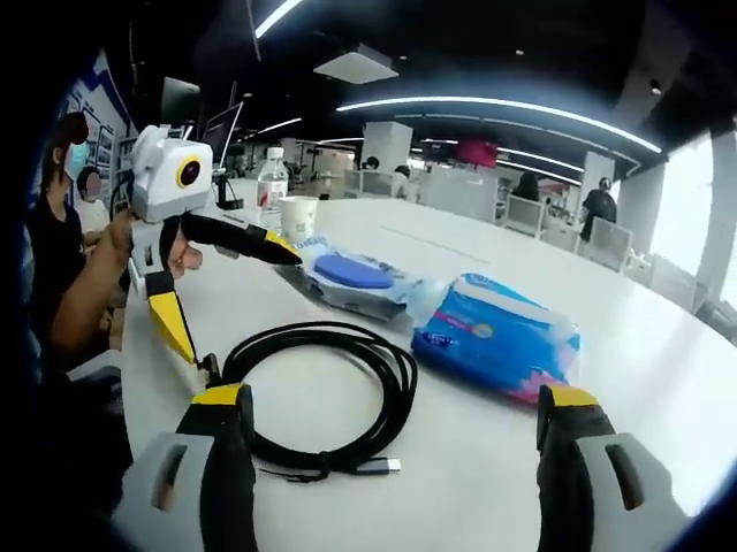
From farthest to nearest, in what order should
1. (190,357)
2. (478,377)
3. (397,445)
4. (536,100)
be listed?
(536,100), (478,377), (397,445), (190,357)

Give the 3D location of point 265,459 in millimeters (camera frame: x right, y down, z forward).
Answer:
(-70, 100, 96)

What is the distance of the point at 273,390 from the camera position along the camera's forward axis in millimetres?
145

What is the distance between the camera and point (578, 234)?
83.16 inches

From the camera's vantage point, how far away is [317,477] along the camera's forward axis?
0.306 feet

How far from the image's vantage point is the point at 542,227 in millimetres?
2339

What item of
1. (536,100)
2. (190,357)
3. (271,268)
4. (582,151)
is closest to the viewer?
(190,357)

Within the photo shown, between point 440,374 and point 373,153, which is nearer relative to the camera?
point 440,374

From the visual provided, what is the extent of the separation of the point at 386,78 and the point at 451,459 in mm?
4325

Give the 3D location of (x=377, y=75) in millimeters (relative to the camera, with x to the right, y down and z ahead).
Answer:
(-187, -2988, 2631)

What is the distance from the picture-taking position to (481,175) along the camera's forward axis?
1448 millimetres

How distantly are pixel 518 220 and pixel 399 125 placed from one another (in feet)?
11.565

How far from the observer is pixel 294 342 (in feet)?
0.613

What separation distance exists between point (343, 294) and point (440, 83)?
161.30 inches

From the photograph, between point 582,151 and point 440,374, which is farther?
point 582,151

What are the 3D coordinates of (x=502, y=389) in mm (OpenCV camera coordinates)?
(86, 83, 159)

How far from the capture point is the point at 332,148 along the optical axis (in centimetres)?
464.9

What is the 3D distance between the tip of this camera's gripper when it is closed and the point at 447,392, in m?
0.059

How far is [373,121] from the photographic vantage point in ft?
14.818

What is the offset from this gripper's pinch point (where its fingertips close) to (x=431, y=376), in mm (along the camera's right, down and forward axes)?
(21, 21, 54)

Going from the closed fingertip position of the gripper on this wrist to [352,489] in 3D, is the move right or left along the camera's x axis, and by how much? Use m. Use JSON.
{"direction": "left", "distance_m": 0.031}

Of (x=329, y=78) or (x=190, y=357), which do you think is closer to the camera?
(x=190, y=357)

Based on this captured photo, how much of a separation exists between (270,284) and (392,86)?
4344mm

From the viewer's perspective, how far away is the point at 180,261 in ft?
0.541

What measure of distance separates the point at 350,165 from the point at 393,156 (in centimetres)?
91.1

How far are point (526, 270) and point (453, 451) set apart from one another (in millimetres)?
444

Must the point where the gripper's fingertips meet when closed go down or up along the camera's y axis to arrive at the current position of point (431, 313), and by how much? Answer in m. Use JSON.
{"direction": "up", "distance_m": 0.028}
